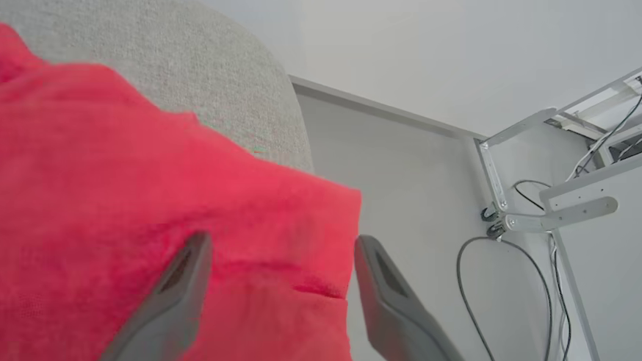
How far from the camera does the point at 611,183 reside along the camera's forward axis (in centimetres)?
70.5

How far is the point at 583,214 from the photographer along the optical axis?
738 millimetres

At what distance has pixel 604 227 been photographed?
0.712 metres

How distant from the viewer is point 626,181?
688 millimetres

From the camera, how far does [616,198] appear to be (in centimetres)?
69.8

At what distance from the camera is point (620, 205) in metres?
0.693

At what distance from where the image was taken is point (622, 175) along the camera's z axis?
27.26 inches
